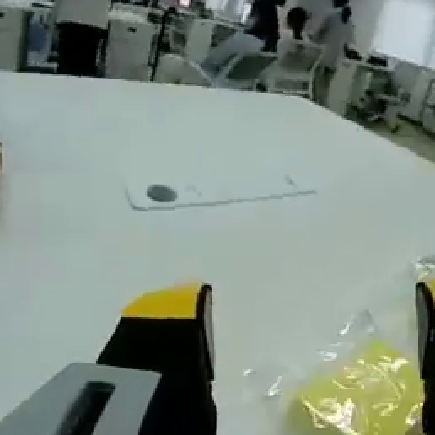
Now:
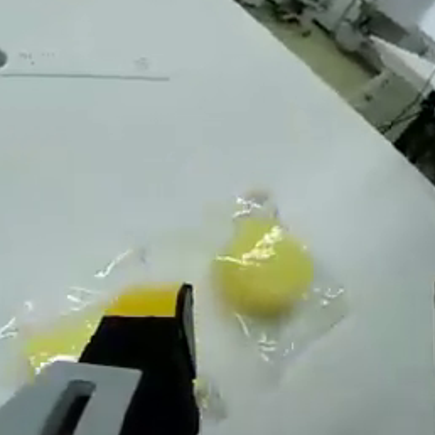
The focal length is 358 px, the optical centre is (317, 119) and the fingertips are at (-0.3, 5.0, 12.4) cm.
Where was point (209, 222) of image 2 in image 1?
[399, 289]
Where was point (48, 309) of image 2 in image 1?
[300, 371]
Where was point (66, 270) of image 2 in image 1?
[304, 340]
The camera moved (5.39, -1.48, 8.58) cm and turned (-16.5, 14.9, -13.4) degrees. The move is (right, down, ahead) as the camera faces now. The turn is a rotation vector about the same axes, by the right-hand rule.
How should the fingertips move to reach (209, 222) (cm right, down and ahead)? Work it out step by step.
In image 1: (399, 289)
Lens distortion: too large to triangulate
Depth by eye ≈ 31.2 cm
Right of the camera ≈ -10.0 cm
Down from the camera ≈ 9.5 cm
From the fingertips = (right, down, depth) − fingertips = (-10.0, 9.5, 31.2) − (-0.3, 5.0, 12.4) = (-9.7, 4.5, 18.8) cm
Between the fingers? no
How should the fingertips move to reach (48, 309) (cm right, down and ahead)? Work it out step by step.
In image 1: (300, 371)
Lens distortion: too large to triangulate
Depth by eye ≈ 15.5 cm
Right of the camera ≈ -17.2 cm
Down from the camera ≈ 12.1 cm
From the fingertips = (right, down, depth) − fingertips = (-17.2, 12.1, 15.5) − (-0.3, 5.0, 12.4) = (-16.9, 7.1, 3.1) cm
Between the fingers? no
